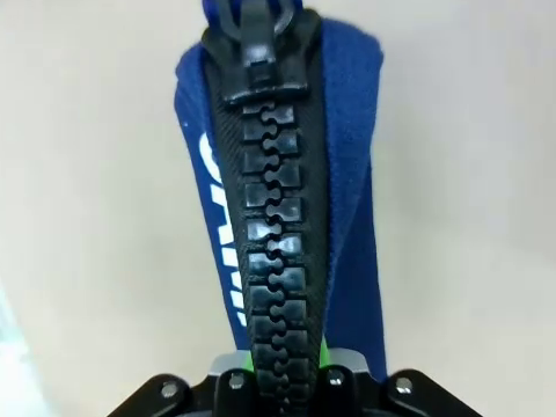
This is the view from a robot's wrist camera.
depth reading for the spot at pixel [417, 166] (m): 0.314
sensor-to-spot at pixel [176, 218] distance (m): 0.336
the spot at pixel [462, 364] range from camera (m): 0.355
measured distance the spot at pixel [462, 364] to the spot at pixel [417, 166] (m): 0.196
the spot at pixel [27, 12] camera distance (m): 0.298
